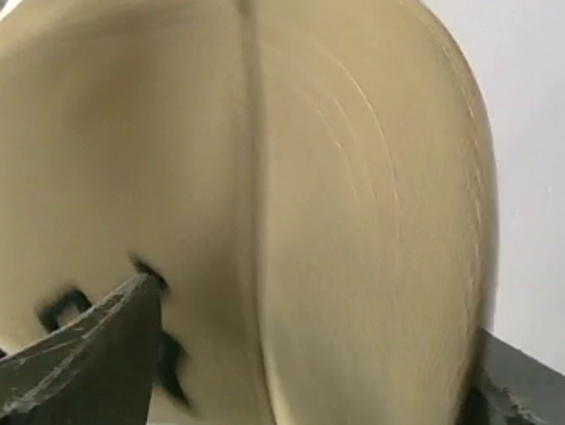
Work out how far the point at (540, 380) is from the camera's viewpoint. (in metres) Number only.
0.087
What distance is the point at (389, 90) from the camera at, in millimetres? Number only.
124
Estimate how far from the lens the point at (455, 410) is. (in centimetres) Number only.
8.9
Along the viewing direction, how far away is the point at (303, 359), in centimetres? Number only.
13.4
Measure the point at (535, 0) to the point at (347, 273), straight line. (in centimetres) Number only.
81.3
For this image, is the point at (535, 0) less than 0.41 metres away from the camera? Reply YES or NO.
NO
